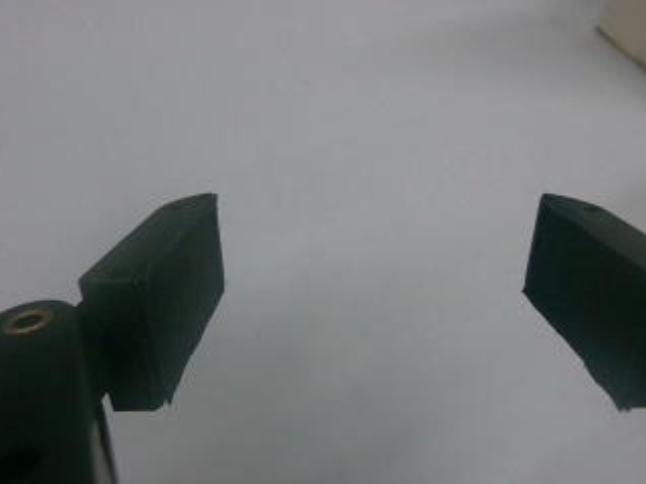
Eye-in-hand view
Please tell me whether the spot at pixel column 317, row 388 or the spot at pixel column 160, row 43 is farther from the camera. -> The spot at pixel column 160, row 43
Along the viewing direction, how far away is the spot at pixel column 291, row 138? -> 0.260 metres
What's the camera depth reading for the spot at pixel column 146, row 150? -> 0.245 metres
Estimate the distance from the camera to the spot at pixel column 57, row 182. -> 0.227 metres
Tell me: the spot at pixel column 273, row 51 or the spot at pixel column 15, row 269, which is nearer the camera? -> The spot at pixel column 15, row 269
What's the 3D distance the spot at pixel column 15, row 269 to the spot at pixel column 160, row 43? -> 0.181 metres
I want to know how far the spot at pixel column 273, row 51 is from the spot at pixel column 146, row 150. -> 0.122 metres
